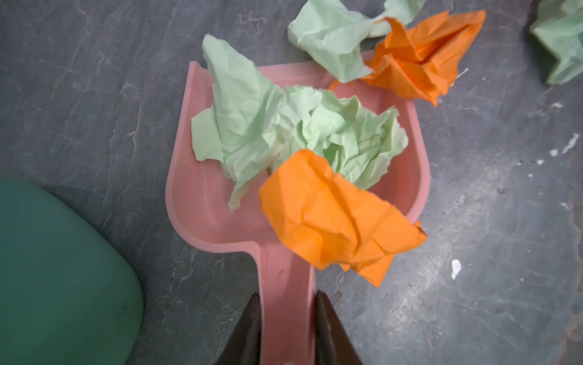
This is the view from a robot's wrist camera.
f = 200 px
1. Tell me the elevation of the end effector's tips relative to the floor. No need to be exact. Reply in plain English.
The fingertips are 5 centimetres off the floor.
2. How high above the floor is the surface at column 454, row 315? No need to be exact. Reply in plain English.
Relative to the floor, the height of the surface at column 454, row 315 is 0 centimetres.
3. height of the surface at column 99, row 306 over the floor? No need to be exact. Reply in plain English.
Relative to the floor, the height of the surface at column 99, row 306 is 4 centimetres.
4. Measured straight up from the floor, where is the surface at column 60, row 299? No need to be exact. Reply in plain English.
Relative to the floor, the height of the surface at column 60, row 299 is 5 centimetres.
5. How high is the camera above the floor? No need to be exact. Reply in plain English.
The lens's height over the floor is 15 centimetres.
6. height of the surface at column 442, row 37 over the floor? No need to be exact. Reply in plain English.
Relative to the floor, the height of the surface at column 442, row 37 is 4 centimetres.
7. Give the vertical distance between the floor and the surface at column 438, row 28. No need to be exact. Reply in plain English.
Relative to the floor, the height of the surface at column 438, row 28 is 4 centimetres.
